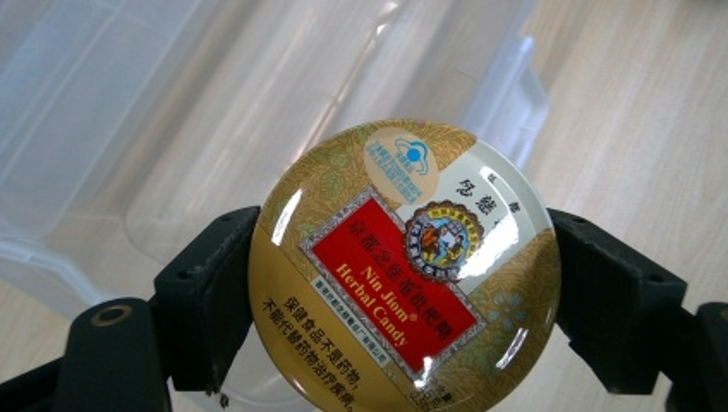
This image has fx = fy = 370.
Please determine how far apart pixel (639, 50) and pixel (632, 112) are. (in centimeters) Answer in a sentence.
It's about 4.6 centimetres.
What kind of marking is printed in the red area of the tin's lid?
The red area has a product name printed on it in Chinese characters and English words.
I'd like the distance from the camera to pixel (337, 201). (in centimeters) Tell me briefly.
7.5 centimetres from the camera.
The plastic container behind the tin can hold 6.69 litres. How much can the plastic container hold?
The plastic container can hold 6.69 litres.
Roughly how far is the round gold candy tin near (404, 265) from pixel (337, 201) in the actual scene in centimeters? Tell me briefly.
About 1.9 centimetres.
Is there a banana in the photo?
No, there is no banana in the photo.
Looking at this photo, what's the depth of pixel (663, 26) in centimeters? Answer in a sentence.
I'd say 25.8 centimetres.
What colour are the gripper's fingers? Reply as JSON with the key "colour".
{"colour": "black"}
